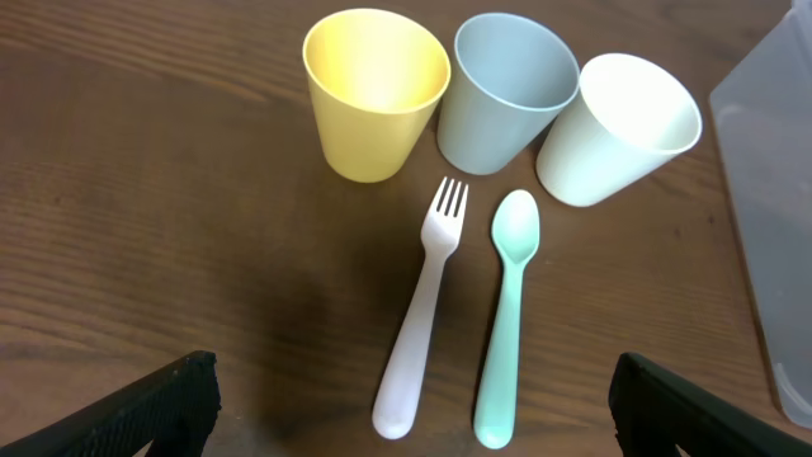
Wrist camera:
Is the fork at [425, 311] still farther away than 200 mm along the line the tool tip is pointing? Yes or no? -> no
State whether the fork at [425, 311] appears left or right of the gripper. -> right
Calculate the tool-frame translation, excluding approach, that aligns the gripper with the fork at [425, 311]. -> 10 mm to the right, 76 mm down
